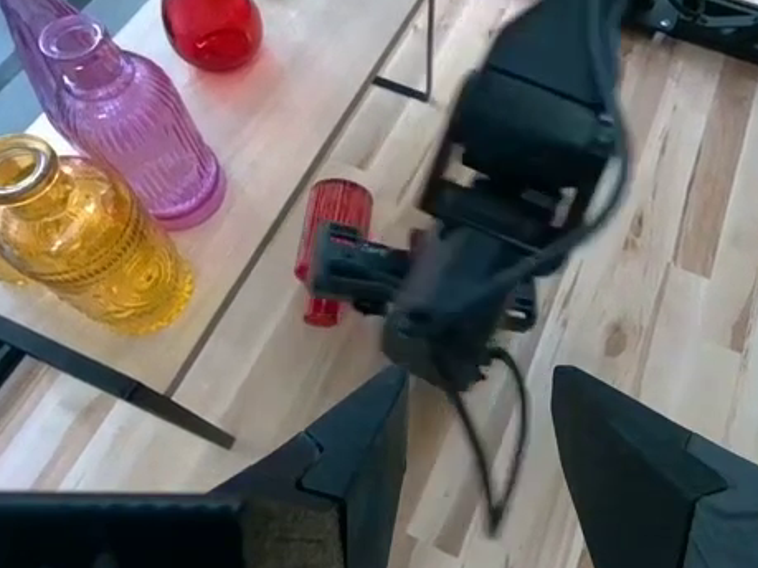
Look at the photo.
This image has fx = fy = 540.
In the image, the sideways direction toward the red vase at (213, 25) for the gripper is left.
In image coordinates, the yellow vase at (75, 233) lies on the following side of the gripper: left.
the red vase at (213, 25) is the destination; in depth from the camera, the yellow vase at (75, 233) goes farther
The yellow vase at (75, 233) is the target; the vertical direction the red vase at (213, 25) needs to travel in the image is down.
